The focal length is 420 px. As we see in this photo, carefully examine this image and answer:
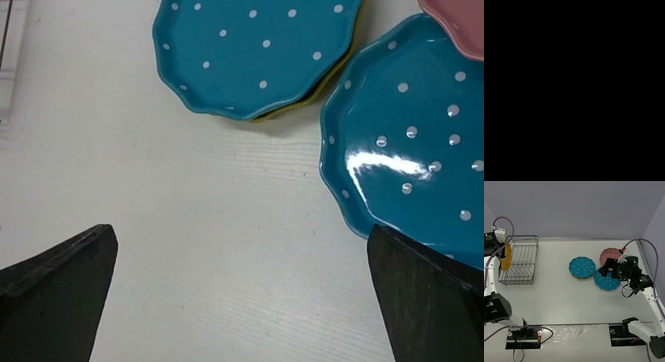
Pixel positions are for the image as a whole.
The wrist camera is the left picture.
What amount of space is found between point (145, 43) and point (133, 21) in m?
0.034

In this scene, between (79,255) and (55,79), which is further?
(55,79)

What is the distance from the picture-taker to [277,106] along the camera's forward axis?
0.339 metres

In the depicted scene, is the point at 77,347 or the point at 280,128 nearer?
the point at 77,347

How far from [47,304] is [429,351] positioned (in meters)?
0.091

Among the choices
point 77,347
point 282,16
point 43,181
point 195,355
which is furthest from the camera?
point 43,181

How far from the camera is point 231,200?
39.9 cm

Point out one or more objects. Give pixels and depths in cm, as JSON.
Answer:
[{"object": "teal plate", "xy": [458, 143], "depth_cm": 31.3}, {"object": "olive-yellow plate", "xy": [315, 94], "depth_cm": 34.8}]

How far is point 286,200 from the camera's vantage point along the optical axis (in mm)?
376

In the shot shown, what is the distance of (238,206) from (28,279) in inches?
12.00

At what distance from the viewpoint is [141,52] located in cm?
46.1

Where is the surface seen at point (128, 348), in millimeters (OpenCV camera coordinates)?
(-117, 174, 438)

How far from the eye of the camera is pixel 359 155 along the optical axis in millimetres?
342

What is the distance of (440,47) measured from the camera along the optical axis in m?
0.322

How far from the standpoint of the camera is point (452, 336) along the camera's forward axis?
88 mm

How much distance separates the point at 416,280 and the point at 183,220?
1.084 ft

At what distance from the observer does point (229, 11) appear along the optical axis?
38.6 cm

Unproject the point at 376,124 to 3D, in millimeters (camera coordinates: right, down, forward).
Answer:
(108, -45, 339)
